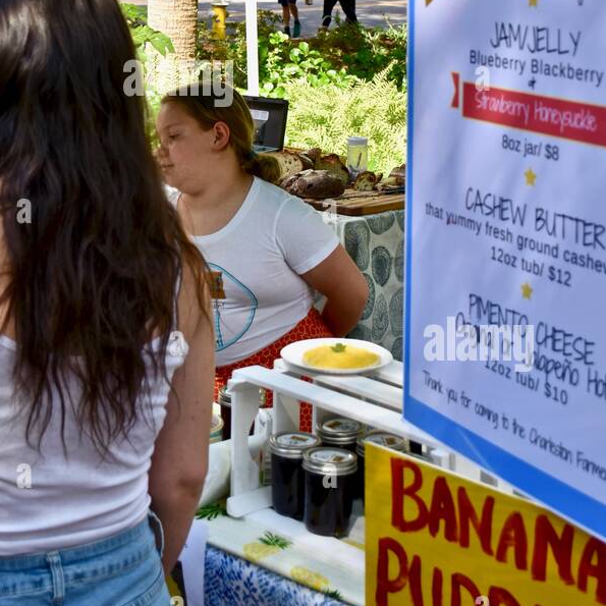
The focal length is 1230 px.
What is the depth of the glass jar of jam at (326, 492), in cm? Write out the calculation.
Endpoints: (333, 447), (323, 536)
Physical size ≈ 16.2 cm
Size in pixels = √((333 - 323)² + (536 - 447)²) = 90 px
Depth = focal length × physical size / size in pixels = 1230 × 16.2 / 90 = 221.4 cm
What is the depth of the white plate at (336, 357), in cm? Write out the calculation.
Endpoints: (280, 354), (392, 360)
Physical size ≈ 22.6 cm
Size in pixels = √((392 - 280)² + (360 - 354)²) = 112 px
Depth = focal length × physical size / size in pixels = 1230 × 22.6 / 112 = 248.2 cm
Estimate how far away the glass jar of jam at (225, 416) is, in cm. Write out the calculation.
Endpoints: (222, 388), (228, 439)
Physical size ≈ 11.3 cm
Size in pixels = √((228 - 222)² + (439 - 388)²) = 51 px
Depth = focal length × physical size / size in pixels = 1230 × 11.3 / 51 = 272.5 cm
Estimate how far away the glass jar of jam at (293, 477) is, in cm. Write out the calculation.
Endpoints: (297, 432), (282, 516)
Physical size ≈ 15.9 cm
Size in pixels = √((297 - 282)² + (516 - 432)²) = 85 px
Depth = focal length × physical size / size in pixels = 1230 × 15.9 / 85 = 230.1 cm
